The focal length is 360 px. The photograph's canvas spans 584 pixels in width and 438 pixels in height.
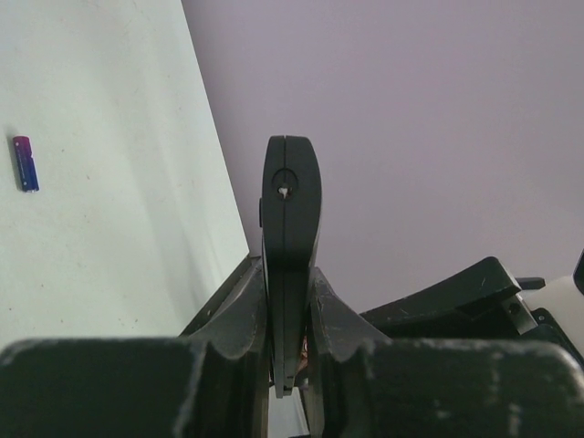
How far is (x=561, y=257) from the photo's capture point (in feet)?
2.35

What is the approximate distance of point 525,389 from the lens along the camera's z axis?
0.104 feet

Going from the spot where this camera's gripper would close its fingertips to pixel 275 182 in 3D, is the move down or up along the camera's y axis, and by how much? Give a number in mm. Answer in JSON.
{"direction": "up", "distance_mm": 28}

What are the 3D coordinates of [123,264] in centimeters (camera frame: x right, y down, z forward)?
(-18.1, 4.5, 37.4)

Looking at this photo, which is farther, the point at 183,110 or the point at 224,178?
the point at 224,178

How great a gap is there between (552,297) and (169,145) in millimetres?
480

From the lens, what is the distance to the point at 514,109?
0.66 meters

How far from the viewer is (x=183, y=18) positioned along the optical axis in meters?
0.65

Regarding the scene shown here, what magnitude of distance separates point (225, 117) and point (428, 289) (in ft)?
2.13

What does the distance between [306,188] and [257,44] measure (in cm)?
71.9

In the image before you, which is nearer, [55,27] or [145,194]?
[55,27]

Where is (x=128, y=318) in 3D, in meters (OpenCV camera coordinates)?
(-0.172, 0.099, 0.365)

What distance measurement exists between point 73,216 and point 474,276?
0.33 m

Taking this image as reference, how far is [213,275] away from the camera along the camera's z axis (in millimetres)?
576

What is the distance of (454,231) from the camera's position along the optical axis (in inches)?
29.15

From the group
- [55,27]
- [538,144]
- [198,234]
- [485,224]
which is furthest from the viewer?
[485,224]

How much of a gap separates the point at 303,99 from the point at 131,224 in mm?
458

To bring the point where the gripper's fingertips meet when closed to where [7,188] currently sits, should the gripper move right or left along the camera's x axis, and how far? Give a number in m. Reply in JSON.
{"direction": "left", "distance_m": 0.214}

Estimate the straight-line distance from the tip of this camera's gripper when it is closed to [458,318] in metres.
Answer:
0.11

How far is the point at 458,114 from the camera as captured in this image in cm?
67.9

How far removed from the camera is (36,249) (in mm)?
279

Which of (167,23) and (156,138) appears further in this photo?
(167,23)

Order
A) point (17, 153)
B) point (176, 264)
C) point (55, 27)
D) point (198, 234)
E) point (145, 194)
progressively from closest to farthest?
point (17, 153), point (55, 27), point (145, 194), point (176, 264), point (198, 234)

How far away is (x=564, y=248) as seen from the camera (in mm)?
712

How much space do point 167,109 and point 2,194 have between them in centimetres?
30.4

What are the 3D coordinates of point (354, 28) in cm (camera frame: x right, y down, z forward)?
(11.4, -37.1, 67.9)

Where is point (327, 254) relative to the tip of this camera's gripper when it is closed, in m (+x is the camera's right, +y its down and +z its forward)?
(0.073, 0.055, 0.649)
